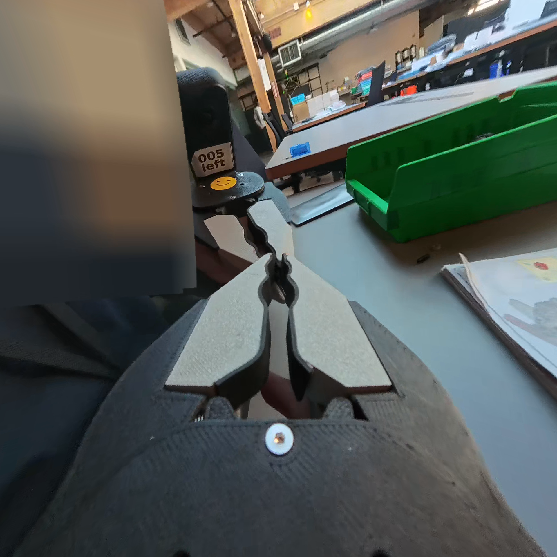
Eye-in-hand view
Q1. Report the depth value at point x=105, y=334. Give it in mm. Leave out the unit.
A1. 230

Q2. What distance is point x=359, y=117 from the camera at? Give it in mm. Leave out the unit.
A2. 1133

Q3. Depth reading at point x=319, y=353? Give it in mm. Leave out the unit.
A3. 74

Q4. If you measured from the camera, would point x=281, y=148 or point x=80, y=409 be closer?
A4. point x=80, y=409

